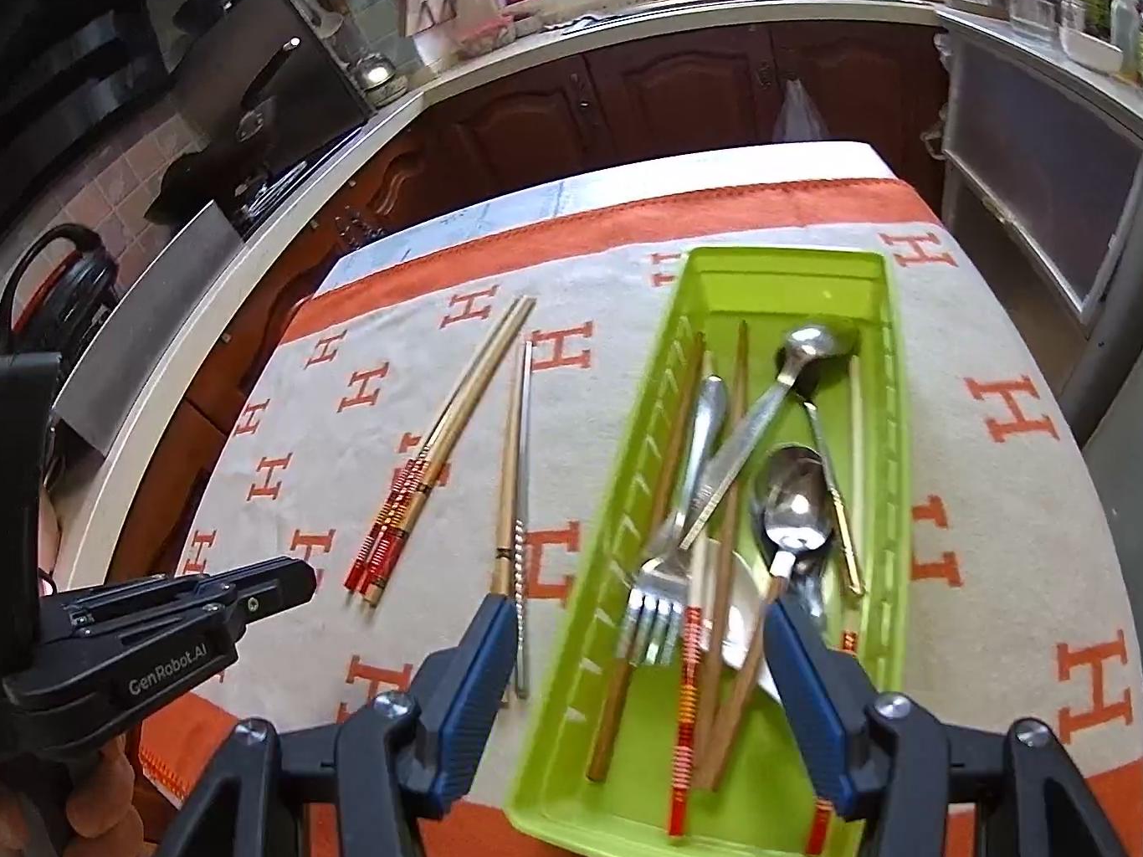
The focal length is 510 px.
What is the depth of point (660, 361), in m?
0.241
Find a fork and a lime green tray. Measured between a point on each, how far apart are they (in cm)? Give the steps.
Fork: at (654, 610), depth ≈ 19.5 cm
Lime green tray: at (743, 844), depth ≈ 15.4 cm
Difference in the image plane ≈ 9.3 cm
Depth difference = 19.5 − 15.4 = 4.1 cm
Distance = √(difference in the image plane² + depth difference²) = √(9.3² + 4.1²) = 10.2 cm
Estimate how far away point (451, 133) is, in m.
0.876
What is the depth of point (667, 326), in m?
0.247
